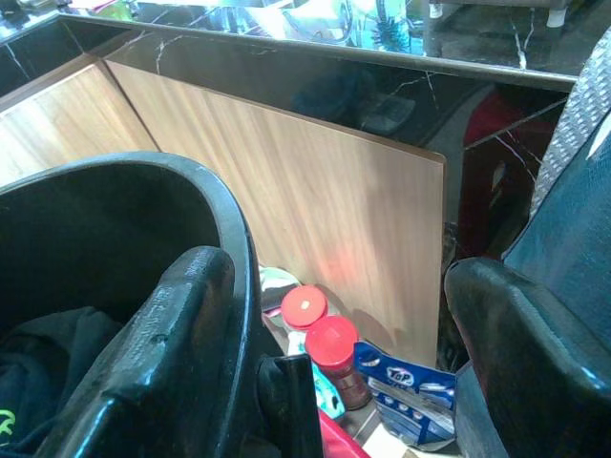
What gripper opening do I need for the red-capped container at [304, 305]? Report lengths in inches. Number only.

4.3

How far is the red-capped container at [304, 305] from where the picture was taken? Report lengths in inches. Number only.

34.7

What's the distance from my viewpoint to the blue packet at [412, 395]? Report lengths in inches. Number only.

28.7

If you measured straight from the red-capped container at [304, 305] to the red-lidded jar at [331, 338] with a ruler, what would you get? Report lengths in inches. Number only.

4.3

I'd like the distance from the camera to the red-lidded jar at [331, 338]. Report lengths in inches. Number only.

31.8

